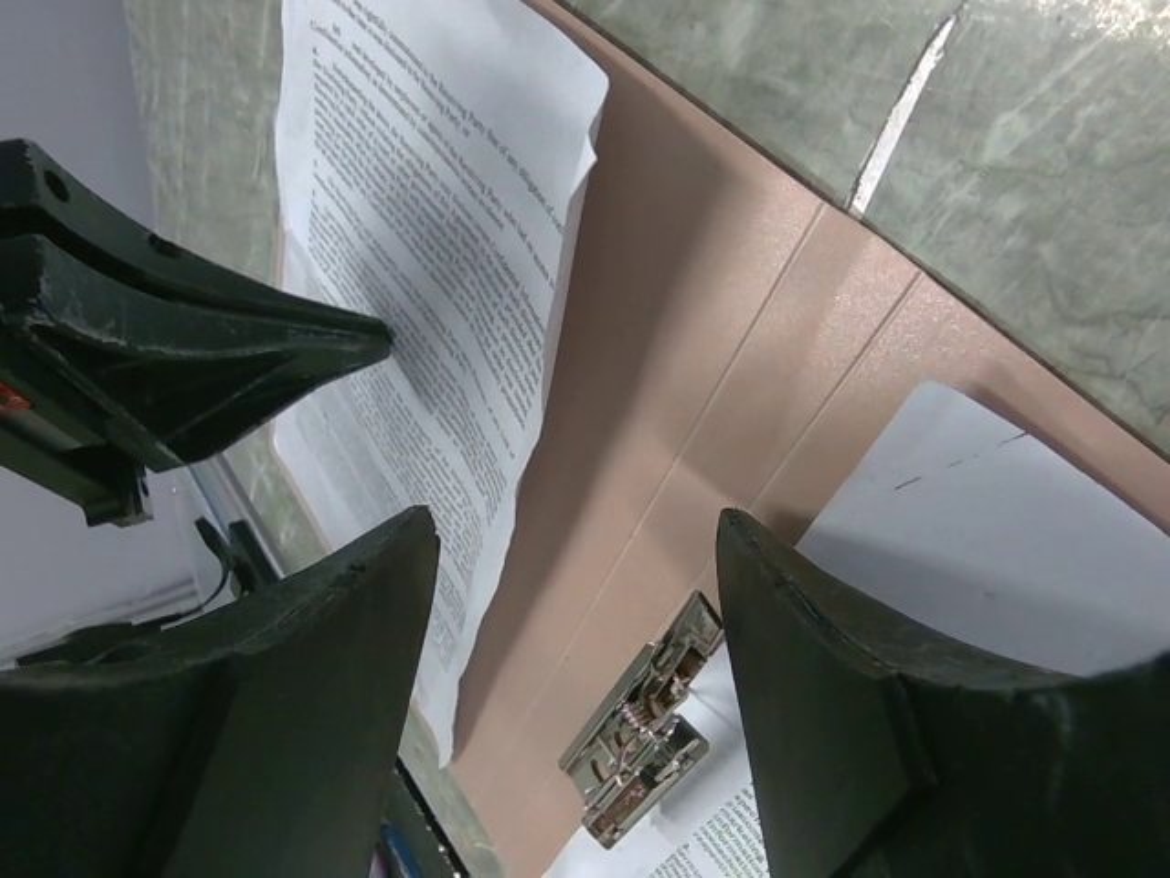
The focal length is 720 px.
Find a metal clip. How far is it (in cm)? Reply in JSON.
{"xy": [635, 749], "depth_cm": 18.5}
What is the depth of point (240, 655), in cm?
7.2
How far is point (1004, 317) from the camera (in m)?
0.109
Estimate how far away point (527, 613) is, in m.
0.242
